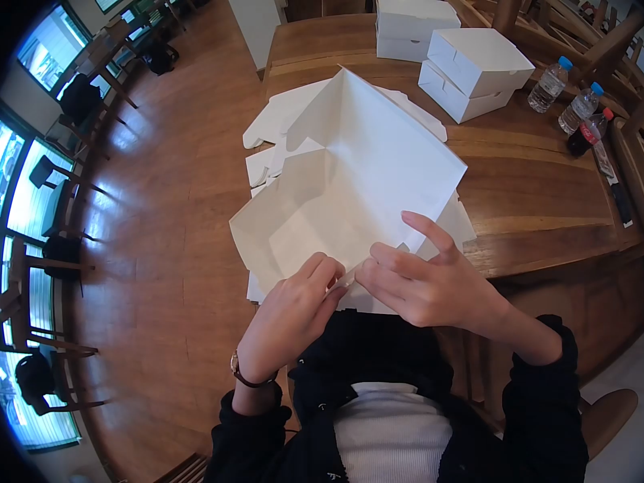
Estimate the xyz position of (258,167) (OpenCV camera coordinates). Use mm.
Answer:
(-107, -123, 395)

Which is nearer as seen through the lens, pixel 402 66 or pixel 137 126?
pixel 402 66

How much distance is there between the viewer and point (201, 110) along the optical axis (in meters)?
1.521

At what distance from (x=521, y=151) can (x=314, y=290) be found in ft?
1.516

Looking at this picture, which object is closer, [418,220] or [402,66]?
[418,220]

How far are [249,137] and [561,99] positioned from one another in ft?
2.653

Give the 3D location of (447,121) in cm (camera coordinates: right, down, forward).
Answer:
(22.5, -22.4, 37.4)

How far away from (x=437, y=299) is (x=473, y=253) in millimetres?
193

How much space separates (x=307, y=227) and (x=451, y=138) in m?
0.294

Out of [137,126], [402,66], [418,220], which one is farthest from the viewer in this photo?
[137,126]

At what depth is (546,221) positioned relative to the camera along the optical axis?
29.6cm

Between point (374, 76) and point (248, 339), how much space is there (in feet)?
1.691

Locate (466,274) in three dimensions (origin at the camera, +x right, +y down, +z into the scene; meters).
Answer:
(0.117, 0.027, 0.176)

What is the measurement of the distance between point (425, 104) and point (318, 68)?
9.69 inches

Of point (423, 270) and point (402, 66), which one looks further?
point (402, 66)

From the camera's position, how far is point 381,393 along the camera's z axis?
34.5 cm

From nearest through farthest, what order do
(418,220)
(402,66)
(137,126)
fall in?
(418,220) < (402,66) < (137,126)

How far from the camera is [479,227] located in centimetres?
32.1

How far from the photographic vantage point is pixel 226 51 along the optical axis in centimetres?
171.8

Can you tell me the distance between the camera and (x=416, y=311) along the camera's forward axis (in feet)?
0.593

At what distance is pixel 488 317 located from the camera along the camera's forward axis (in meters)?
0.183

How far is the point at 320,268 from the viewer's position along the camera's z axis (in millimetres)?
240

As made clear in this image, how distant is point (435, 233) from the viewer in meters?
0.157
